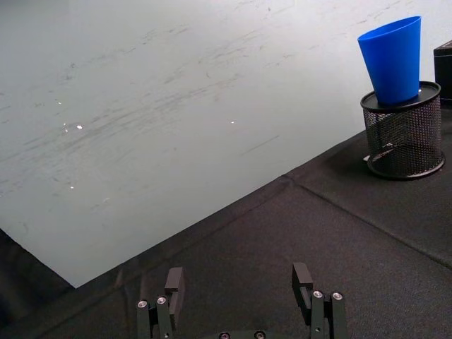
(1) What would a ruler say the blue cup located at 393,58 is, lengthwise (centimeters)? A rough figure will do.
Solution: ~10 centimeters
(2) How far is the blue cup located at 393,58 from where the picture was taken (centimeters)? A rough figure will do.
Solution: ~30 centimeters
